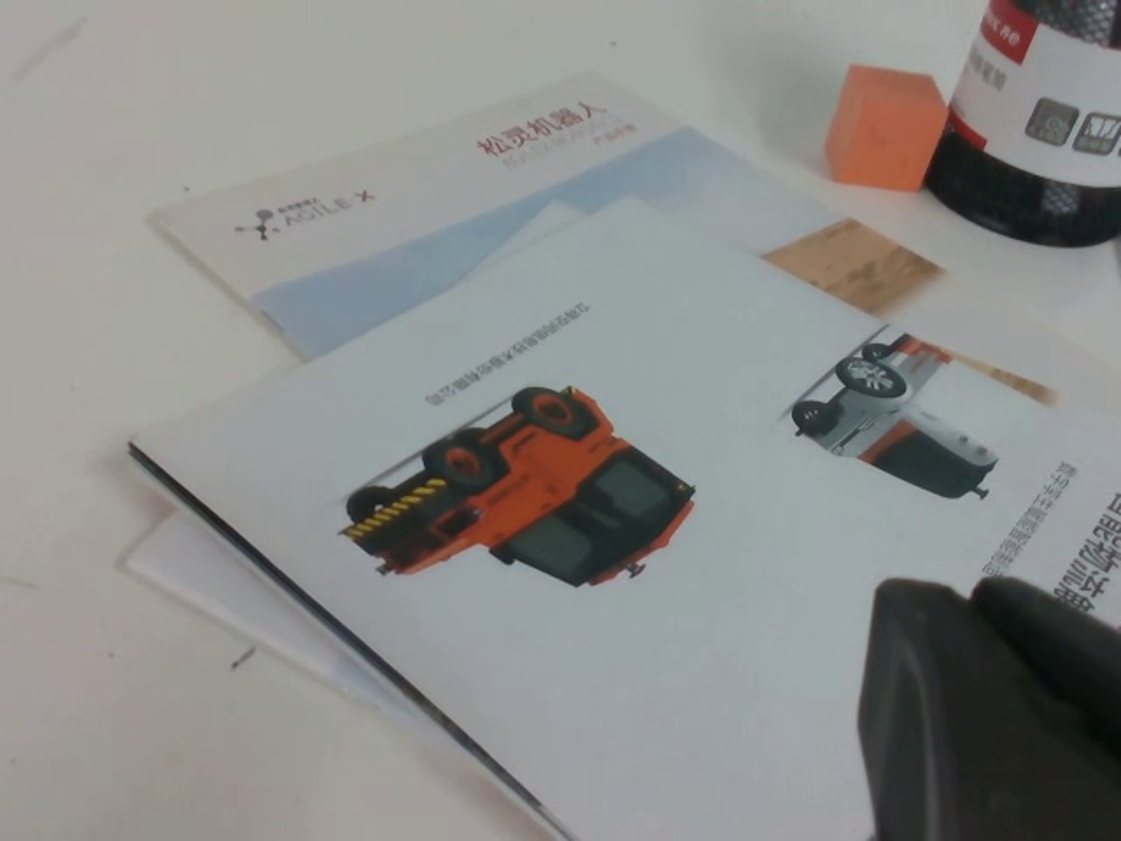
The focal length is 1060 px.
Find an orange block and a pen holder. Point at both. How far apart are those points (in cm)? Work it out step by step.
Orange block: pixel (885, 127), depth ~ 42.8 cm
Pen holder: pixel (1036, 123), depth ~ 39.4 cm
Difference across the image ~ 4.6 cm
Depth difference = 42.8 - 39.4 = 3.4 cm
Distance = sqrt(difference across the image**2 + depth difference**2) = sqrt(4.6**2 + 3.4**2) = 5.7 cm
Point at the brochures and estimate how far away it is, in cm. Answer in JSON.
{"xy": [580, 580], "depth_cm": 27.3}
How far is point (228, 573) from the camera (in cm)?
27.1
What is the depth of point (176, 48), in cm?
47.7
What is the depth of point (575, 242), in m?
0.39
